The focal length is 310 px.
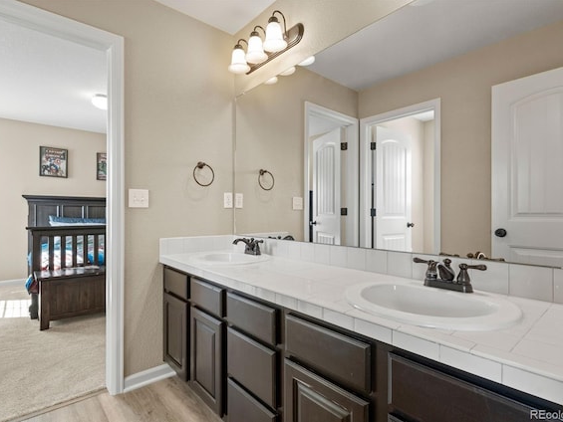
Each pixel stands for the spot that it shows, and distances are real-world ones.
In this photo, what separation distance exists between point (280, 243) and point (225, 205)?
24.2 inches

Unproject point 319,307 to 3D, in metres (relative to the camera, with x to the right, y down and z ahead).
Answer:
(0.12, 0.31, 0.98)

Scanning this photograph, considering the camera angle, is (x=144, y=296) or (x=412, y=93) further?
(x=144, y=296)

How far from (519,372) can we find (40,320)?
366 cm

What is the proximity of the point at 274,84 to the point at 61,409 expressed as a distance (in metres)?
2.39

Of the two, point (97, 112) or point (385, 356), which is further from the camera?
point (97, 112)

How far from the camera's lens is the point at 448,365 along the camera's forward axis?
70 centimetres

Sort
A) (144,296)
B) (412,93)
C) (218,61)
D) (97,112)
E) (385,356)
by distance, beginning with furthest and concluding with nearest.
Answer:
(97,112) → (218,61) → (144,296) → (412,93) → (385,356)

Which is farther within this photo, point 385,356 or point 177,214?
point 177,214

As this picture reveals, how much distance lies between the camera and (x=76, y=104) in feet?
13.3

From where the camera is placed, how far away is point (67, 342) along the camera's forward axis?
2.63 metres

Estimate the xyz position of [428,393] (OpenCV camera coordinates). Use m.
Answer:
(0.35, 0.43, 0.73)

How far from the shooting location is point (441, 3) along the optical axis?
125 centimetres

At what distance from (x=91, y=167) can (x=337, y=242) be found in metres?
5.30

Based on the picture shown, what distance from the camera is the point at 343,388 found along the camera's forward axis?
913 mm

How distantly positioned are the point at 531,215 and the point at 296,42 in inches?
61.6

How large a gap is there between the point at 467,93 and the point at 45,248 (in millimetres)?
4016

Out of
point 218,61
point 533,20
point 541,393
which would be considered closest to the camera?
point 541,393

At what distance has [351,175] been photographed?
159cm

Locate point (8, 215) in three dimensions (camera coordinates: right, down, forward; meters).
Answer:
(-4.17, 0.07, 4.58)

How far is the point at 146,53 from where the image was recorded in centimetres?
198

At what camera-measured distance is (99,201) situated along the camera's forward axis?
16.9ft

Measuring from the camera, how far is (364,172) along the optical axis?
5.05 ft
